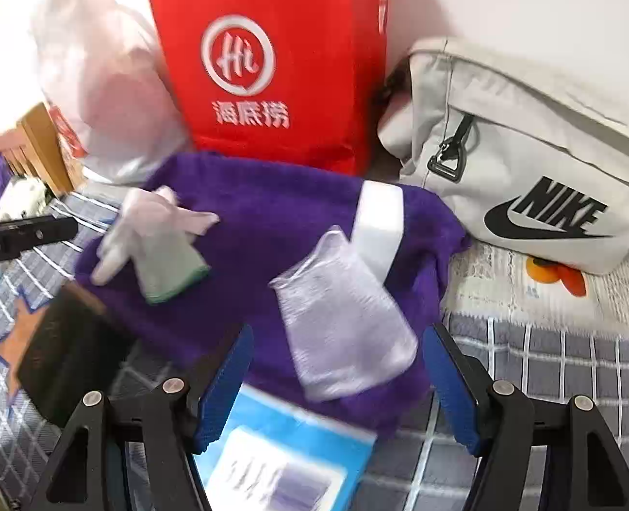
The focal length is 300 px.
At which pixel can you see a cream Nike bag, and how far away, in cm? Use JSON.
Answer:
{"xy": [550, 161], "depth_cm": 18.0}

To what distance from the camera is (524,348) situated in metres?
0.199

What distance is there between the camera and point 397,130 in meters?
0.265

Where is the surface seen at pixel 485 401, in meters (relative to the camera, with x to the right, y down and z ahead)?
(0.046, 0.041, 0.065)

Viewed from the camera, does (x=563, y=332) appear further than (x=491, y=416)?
Yes

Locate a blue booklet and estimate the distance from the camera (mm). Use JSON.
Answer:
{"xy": [283, 463], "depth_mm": 126}

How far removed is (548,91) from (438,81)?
9.7 cm

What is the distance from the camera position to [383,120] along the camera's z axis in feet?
0.903

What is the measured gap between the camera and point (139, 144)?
328mm

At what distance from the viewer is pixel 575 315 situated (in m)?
0.205

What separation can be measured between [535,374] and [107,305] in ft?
1.182

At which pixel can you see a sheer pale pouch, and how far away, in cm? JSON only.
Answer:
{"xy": [342, 312], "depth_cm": 19.5}

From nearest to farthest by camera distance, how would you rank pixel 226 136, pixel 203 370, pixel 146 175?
pixel 203 370 → pixel 226 136 → pixel 146 175

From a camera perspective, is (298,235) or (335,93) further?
(298,235)

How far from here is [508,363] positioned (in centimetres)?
19.3

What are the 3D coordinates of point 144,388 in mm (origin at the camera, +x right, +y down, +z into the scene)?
(-148, 114, 210)

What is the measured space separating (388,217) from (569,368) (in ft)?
0.709

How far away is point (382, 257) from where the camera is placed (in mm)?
201

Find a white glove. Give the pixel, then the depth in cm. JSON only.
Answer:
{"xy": [157, 239], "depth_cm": 24.0}

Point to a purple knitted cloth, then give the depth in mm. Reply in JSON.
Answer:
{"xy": [258, 220], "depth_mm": 306}

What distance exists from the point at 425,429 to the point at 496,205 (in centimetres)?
19.4

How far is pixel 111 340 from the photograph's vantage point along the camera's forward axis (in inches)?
8.17

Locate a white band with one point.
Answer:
[381, 220]
